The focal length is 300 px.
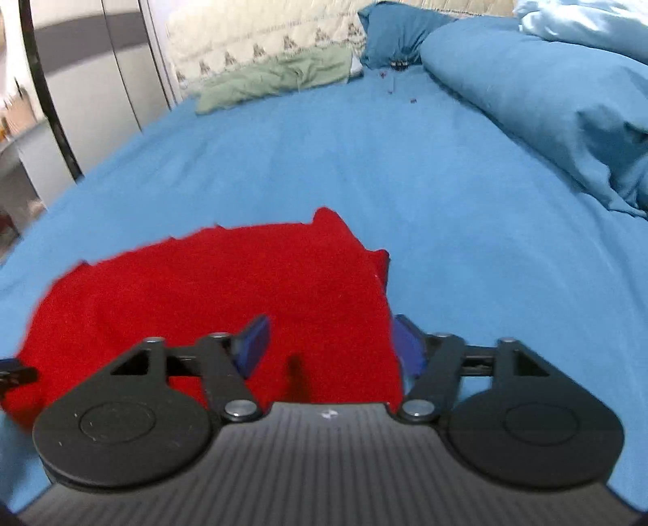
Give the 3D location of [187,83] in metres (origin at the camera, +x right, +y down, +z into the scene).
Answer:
(-0.742, -0.949, 1.248)

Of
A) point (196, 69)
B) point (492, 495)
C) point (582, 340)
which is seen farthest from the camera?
point (196, 69)

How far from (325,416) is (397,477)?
0.070 ft

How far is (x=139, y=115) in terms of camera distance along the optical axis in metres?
1.151

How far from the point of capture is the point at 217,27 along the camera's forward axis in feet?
3.510

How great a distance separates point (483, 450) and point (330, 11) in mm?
1524

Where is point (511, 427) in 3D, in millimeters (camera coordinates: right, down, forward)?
(38, 34, 47)

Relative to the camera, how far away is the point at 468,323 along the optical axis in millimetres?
193

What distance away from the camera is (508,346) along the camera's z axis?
83 millimetres

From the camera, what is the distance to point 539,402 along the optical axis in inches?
2.05

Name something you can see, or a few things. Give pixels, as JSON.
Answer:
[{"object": "long blue rolled duvet", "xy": [547, 100]}]

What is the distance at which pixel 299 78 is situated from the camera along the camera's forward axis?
92.2 centimetres

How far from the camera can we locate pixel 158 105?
4.279 feet

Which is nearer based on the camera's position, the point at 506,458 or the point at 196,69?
the point at 506,458

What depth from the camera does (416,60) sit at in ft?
3.217

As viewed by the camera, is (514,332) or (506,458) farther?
(514,332)

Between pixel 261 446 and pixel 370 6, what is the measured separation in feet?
4.978

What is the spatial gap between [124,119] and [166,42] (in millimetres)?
587
